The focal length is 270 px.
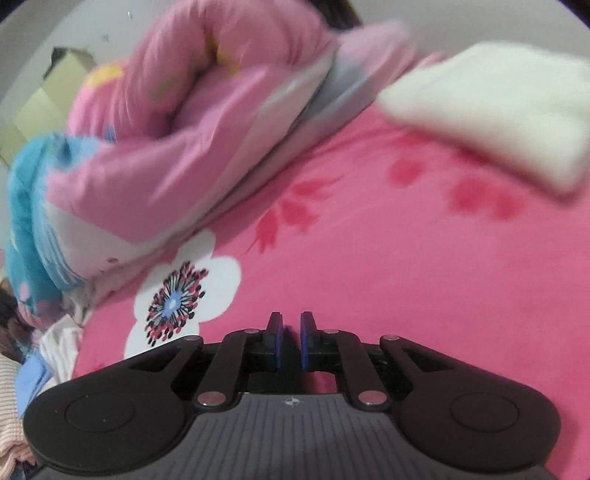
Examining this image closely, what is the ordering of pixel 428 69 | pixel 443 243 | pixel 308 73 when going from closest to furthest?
pixel 443 243
pixel 428 69
pixel 308 73

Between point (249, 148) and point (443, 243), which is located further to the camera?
point (249, 148)

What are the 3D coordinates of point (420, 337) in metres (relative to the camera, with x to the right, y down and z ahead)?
(0.081, 0.053, 0.157)

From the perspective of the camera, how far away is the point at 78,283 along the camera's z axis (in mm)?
466

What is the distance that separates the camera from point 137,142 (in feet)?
1.074

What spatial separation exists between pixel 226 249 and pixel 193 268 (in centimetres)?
6.1

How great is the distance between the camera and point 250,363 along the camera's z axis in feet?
0.283

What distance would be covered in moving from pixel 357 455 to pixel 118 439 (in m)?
0.047

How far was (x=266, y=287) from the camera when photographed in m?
0.269

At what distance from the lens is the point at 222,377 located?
0.215ft

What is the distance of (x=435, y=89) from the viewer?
230mm

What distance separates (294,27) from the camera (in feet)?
1.027

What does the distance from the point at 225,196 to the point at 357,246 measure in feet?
0.749

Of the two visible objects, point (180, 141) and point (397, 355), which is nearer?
point (397, 355)

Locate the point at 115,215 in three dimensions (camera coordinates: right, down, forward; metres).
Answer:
(-0.230, -0.049, 0.302)

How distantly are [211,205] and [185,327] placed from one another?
17.0cm

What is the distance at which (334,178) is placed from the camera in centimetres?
32.2

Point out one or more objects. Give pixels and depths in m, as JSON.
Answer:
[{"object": "folded white cloth", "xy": [498, 111], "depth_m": 0.159}]
